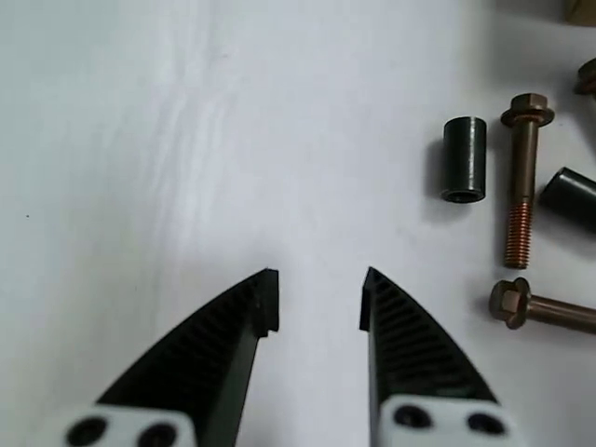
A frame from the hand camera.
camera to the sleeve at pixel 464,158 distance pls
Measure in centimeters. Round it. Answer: 18 centimeters
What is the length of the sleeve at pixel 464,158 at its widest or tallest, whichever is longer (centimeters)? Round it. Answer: 4 centimeters
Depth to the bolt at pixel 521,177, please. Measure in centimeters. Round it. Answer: 18 centimeters
